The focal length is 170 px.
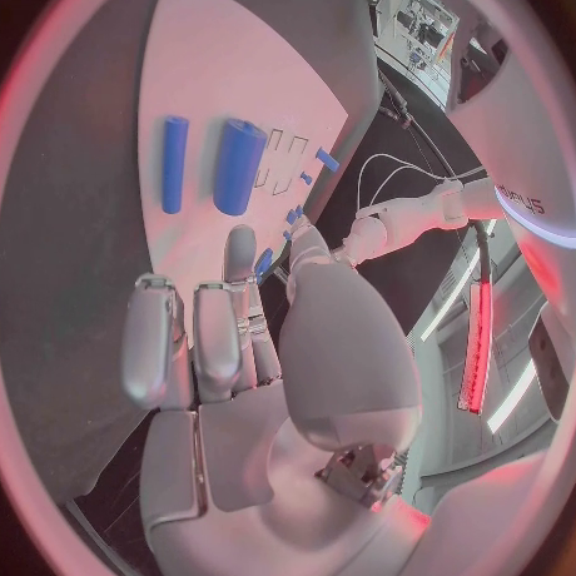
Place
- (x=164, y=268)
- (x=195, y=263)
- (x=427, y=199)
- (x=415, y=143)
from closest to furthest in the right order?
(x=164, y=268)
(x=195, y=263)
(x=427, y=199)
(x=415, y=143)

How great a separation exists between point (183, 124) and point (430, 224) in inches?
21.69

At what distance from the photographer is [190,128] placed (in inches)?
3.08

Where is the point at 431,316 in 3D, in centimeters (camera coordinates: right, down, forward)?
(256.8, 41.9, 237.1)

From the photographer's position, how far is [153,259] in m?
0.113

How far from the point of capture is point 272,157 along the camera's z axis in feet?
0.511

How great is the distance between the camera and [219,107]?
84 mm

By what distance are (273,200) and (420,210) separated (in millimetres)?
398

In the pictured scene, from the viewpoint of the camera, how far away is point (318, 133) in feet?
0.739

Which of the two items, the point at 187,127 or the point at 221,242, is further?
the point at 221,242

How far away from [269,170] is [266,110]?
0.055 m

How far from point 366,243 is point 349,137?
258 millimetres

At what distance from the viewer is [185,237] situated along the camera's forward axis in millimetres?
135

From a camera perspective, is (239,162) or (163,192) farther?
(239,162)

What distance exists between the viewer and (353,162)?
0.639 meters

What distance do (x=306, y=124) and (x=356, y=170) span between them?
2.006 ft

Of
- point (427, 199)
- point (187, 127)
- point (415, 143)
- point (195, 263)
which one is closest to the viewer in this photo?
point (187, 127)

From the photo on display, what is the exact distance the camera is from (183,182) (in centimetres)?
10.0

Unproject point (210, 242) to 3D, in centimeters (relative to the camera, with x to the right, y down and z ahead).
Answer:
(-8.7, -4.1, 17.6)

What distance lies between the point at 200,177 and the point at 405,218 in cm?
45.0

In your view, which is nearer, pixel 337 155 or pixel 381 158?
pixel 337 155

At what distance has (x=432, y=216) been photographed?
1.160 ft

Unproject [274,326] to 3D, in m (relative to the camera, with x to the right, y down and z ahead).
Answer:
(-0.078, 0.183, 0.994)
